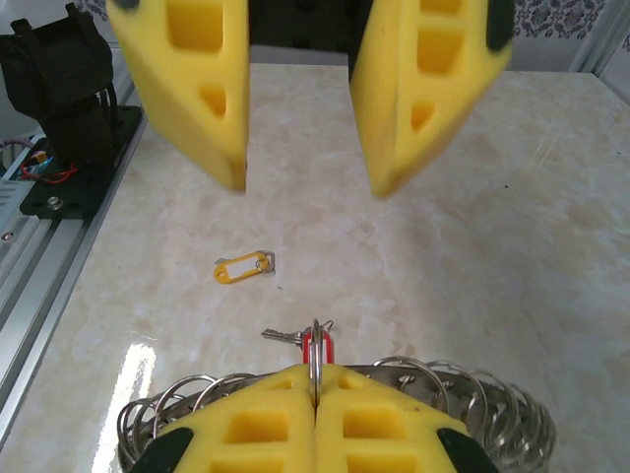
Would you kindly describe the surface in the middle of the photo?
It is a smooth, shiny, beige surface with a marble-like pattern.
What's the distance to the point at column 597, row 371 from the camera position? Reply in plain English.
Roughly 30.0 cm.
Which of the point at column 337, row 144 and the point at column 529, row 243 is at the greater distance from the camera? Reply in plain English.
The point at column 337, row 144, it's more distant.
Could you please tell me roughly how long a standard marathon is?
A standard marathon is about 42.2 kilometres long.
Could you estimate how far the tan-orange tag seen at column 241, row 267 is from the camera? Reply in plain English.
34.6 cm, roughly.
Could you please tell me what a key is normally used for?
A key is normally used to open or close a lock.
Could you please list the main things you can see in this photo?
Yellow gripper fingers, tagged keys, metal rings
